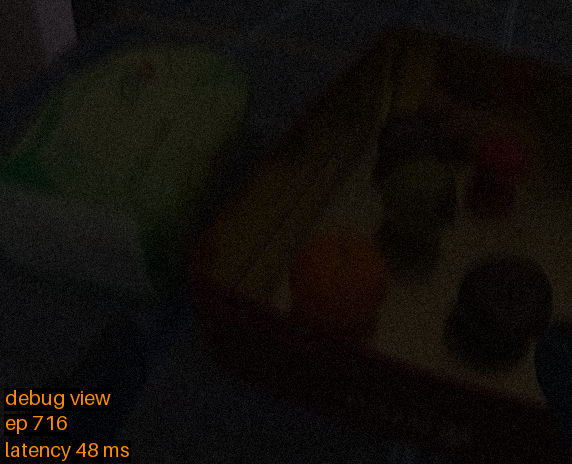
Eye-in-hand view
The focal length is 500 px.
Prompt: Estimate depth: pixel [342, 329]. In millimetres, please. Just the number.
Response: 198

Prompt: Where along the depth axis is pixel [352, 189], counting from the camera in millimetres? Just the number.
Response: 259

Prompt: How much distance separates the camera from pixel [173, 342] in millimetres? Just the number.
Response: 194

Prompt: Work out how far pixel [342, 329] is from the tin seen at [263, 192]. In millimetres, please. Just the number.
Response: 65

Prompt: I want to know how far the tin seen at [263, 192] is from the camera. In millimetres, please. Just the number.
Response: 206

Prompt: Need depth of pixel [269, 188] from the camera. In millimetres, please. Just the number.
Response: 209

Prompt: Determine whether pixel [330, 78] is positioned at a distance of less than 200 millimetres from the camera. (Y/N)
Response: N.

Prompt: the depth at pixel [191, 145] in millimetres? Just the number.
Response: 205

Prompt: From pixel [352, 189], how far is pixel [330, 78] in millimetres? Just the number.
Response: 124

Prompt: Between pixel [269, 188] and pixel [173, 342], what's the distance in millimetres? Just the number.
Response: 75

